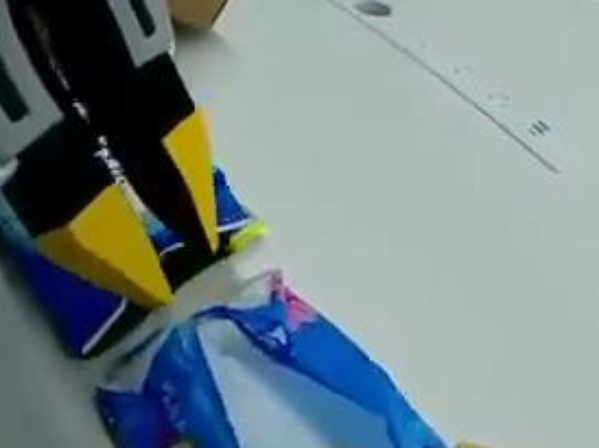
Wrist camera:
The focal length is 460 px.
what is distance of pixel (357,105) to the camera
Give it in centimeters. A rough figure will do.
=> 33 cm
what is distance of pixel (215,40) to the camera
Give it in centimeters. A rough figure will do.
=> 37 cm
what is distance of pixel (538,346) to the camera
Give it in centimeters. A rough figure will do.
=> 22 cm
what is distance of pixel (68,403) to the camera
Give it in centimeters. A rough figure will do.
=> 19 cm
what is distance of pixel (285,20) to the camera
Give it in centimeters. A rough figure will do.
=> 40 cm
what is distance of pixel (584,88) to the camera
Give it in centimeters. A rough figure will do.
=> 41 cm
